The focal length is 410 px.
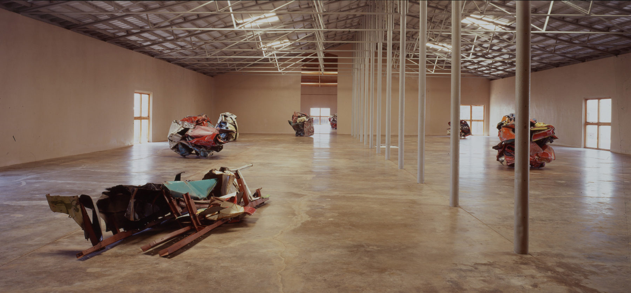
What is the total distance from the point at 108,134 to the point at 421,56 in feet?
43.0

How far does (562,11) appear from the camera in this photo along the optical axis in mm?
10438

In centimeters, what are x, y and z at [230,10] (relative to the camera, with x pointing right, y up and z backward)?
(-301, 480, -1453)

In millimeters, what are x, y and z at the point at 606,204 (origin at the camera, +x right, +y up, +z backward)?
(4355, -864, -6172)

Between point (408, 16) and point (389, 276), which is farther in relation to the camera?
point (408, 16)

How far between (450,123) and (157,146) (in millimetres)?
14398

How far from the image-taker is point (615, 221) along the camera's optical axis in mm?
5094

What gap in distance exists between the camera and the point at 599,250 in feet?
13.0

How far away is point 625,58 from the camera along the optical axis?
16.8 m

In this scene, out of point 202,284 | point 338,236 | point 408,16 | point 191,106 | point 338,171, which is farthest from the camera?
point 191,106

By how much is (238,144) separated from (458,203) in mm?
14397

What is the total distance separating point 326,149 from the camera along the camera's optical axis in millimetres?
16312

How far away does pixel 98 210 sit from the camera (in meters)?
3.90

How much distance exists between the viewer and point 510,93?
87.9 ft

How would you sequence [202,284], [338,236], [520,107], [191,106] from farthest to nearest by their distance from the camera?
1. [191,106]
2. [338,236]
3. [520,107]
4. [202,284]

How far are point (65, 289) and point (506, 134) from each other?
1079cm

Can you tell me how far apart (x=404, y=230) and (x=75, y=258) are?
331cm

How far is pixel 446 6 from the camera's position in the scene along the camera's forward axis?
14078mm

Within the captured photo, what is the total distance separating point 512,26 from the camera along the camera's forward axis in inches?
608

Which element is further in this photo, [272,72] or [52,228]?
[272,72]

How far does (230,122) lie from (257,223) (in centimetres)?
1534

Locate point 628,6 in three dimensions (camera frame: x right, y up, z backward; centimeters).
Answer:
(829, 372, -1091)

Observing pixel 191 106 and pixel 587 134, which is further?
pixel 191 106
